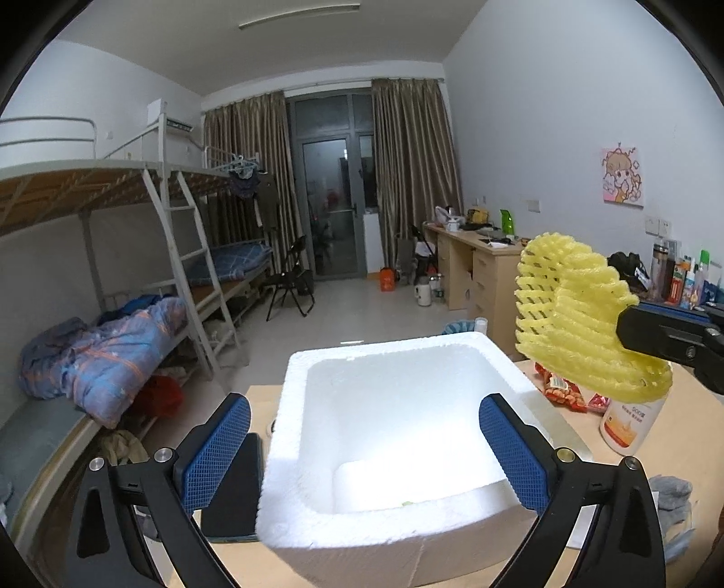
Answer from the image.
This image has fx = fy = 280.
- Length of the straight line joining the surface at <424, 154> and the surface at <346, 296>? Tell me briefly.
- Somewhere around 2.06 m.
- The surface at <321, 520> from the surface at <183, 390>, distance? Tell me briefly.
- Around 2.02 m.
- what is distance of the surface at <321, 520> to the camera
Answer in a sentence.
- The surface at <321, 520> sits about 0.10 m away.
